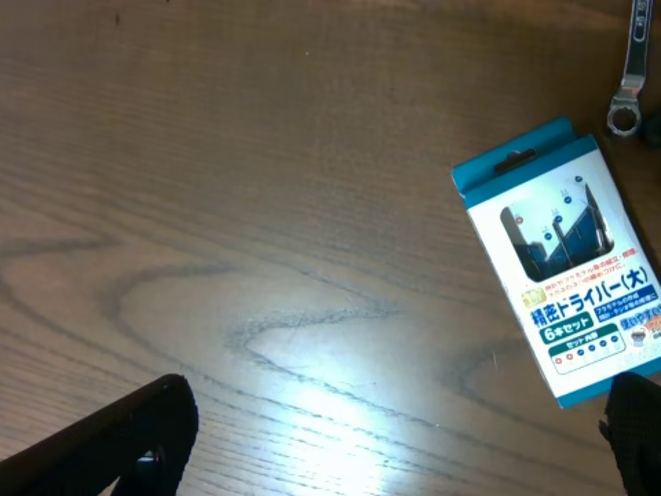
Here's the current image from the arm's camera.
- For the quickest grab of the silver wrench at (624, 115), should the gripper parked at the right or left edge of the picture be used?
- Right.
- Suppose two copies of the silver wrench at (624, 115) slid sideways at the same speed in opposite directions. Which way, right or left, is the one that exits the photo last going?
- Left.
